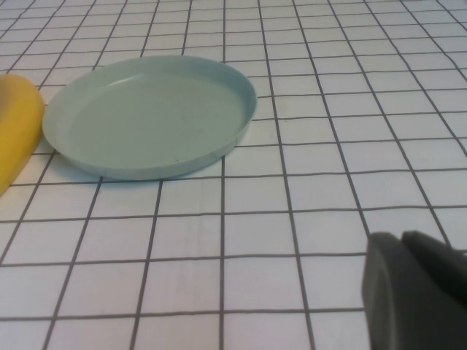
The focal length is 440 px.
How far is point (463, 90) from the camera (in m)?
0.448
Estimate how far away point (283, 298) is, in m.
0.271
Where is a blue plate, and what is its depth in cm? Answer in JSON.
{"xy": [145, 117], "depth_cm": 43.3}
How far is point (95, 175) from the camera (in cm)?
37.1
